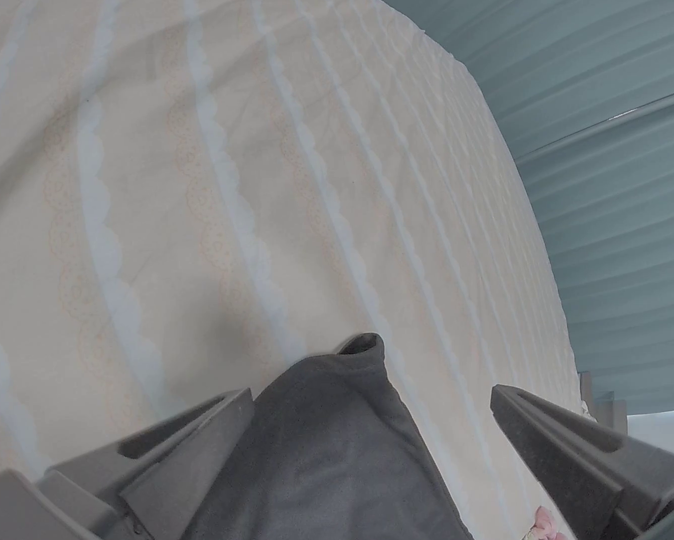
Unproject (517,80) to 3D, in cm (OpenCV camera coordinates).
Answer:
(82.1, -90.2, 86.7)

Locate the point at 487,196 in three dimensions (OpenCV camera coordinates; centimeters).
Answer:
(29.6, -14.6, 45.3)

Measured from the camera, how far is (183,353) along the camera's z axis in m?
0.120

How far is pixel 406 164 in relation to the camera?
0.930 ft

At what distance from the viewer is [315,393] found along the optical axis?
0.148m

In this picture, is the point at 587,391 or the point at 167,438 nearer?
the point at 167,438

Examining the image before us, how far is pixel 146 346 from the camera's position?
11.0cm

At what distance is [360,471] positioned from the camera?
0.150 meters

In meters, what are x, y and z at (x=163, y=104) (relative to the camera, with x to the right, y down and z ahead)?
(-0.114, -0.104, 0.134)

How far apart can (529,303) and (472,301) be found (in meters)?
0.307

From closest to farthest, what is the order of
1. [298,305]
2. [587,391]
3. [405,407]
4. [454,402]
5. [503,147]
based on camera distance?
1. [298,305]
2. [405,407]
3. [454,402]
4. [503,147]
5. [587,391]

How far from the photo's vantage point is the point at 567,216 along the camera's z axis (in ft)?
3.040

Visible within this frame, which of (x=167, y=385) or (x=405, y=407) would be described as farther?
(x=405, y=407)

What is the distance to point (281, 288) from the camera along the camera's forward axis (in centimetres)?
16.1

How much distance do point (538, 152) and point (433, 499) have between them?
52.43 inches

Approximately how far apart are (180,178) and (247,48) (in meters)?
0.145

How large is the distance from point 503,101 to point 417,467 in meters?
1.440

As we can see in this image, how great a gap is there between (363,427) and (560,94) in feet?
4.701

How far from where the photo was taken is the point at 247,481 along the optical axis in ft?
0.365

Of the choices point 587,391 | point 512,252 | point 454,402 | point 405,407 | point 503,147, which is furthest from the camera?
point 587,391

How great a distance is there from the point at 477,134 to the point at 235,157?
2.040ft

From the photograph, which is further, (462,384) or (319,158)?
(462,384)

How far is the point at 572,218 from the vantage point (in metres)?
0.912
